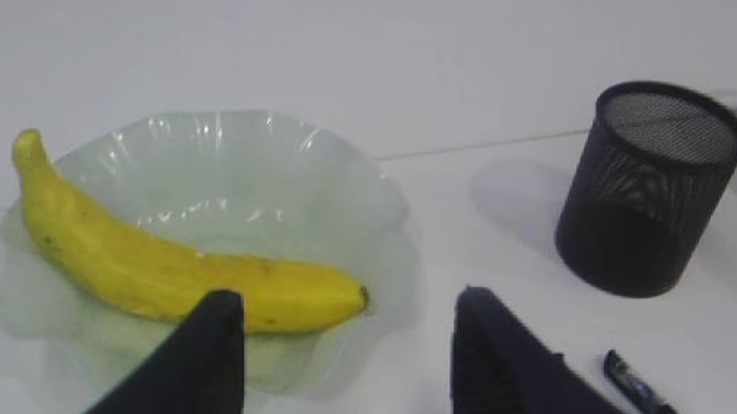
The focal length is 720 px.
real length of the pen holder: 13.2 cm
